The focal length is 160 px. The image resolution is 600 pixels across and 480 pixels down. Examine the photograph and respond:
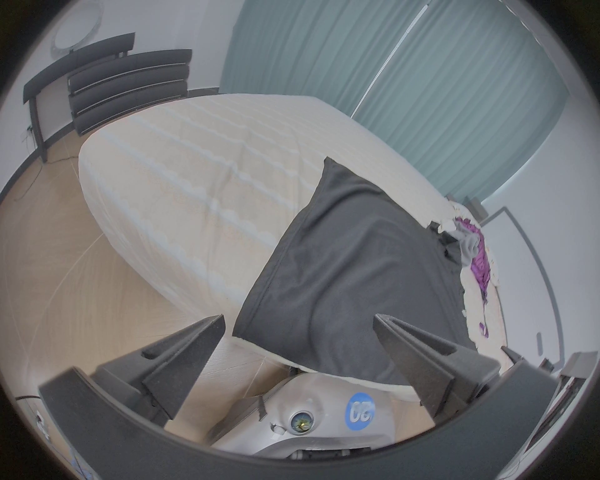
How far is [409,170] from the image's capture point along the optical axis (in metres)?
0.912

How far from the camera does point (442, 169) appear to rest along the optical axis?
1222 mm

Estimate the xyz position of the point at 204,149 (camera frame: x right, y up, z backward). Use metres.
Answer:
(-0.168, 0.160, -0.239)

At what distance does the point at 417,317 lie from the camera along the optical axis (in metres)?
0.231

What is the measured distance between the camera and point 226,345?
1.448 feet

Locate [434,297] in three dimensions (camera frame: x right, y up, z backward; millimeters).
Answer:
(300, -128, -283)

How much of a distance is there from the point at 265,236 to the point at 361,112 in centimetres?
167.2

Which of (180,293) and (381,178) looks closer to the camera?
(180,293)

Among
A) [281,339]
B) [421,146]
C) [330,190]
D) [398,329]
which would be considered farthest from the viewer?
[421,146]

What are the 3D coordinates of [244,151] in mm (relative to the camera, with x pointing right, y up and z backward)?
(-106, 168, -276)

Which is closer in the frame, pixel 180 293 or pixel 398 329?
pixel 398 329

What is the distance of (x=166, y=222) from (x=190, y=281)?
7.7 cm

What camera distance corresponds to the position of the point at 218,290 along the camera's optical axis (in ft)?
0.526

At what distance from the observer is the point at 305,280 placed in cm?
18.8

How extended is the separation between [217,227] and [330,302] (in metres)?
0.163

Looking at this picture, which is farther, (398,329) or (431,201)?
(431,201)

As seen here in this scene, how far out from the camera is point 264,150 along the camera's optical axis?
30.4cm

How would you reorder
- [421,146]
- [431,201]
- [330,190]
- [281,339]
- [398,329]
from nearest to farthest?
[398,329] → [281,339] → [330,190] → [431,201] → [421,146]

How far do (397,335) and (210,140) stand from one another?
1.244 ft

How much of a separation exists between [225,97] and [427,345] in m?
0.714

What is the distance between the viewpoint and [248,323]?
15.3cm

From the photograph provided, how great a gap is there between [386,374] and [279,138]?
1.666 feet

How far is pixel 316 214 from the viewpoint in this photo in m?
0.254
